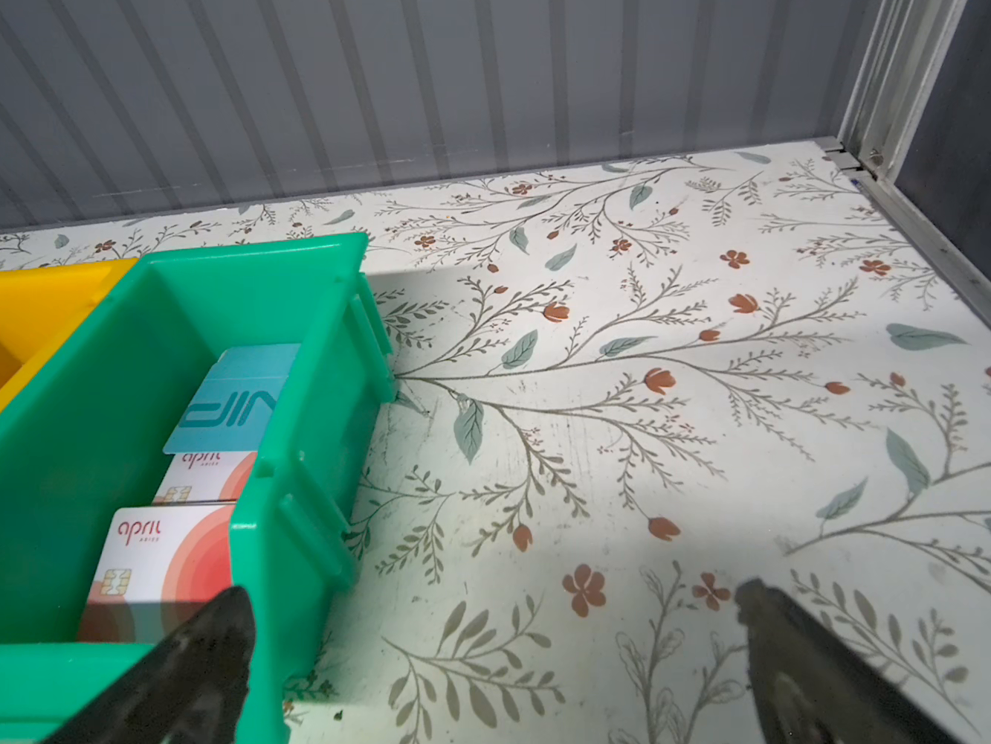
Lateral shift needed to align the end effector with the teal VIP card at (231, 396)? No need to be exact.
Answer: 14 centimeters left
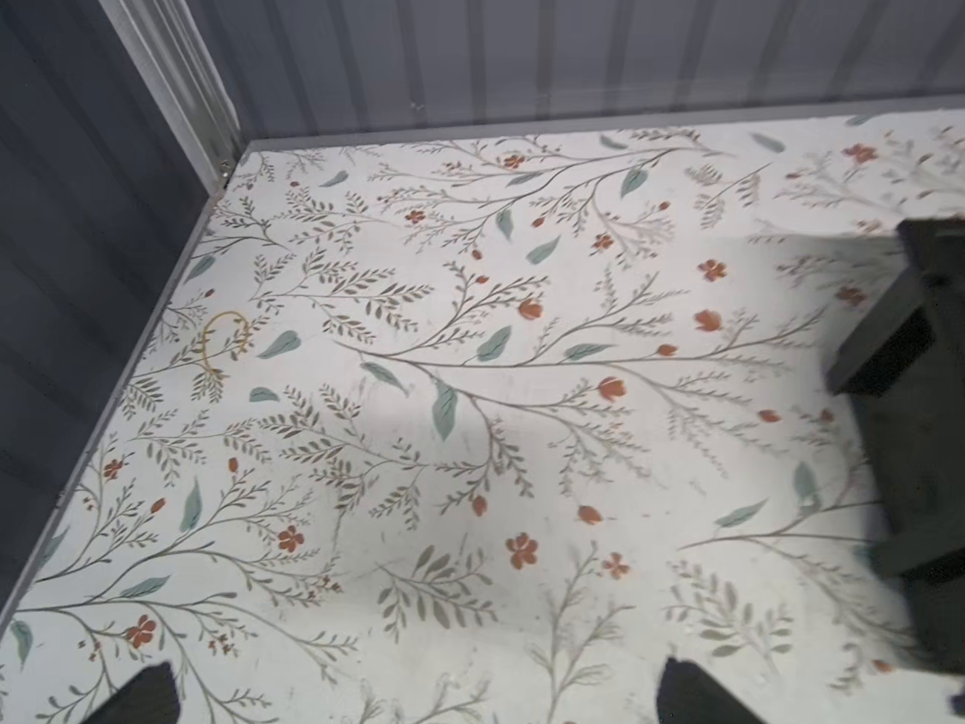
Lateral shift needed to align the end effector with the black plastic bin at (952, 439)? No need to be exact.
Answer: 20 centimeters right
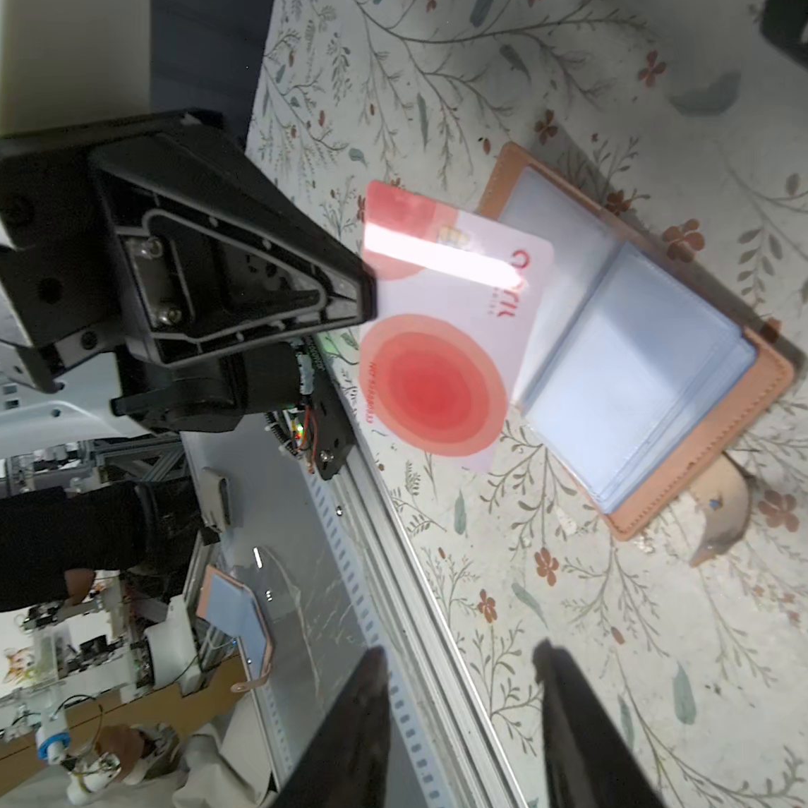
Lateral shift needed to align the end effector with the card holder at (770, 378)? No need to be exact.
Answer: 10 centimeters right
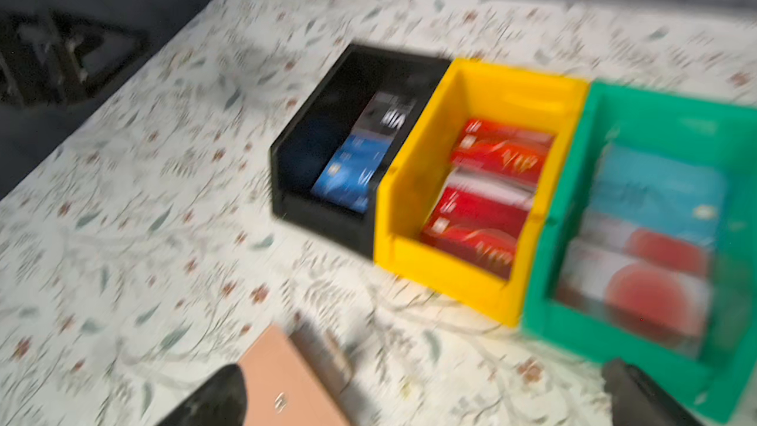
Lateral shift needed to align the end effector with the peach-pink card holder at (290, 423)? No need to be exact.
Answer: 10 centimeters left
